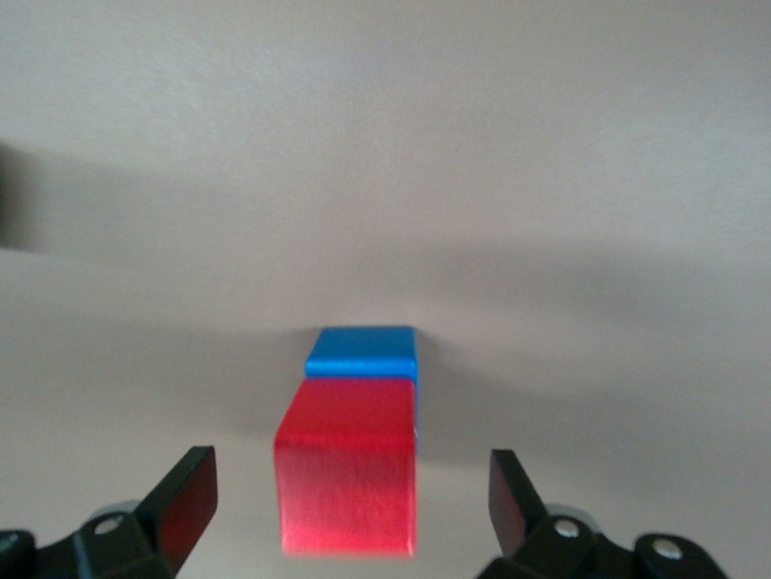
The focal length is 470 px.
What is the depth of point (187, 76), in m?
0.222
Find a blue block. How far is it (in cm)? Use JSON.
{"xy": [359, 350], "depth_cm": 21.8}
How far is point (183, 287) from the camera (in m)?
0.246
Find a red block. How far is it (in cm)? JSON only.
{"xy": [343, 445], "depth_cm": 15.3}
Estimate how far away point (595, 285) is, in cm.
24.2
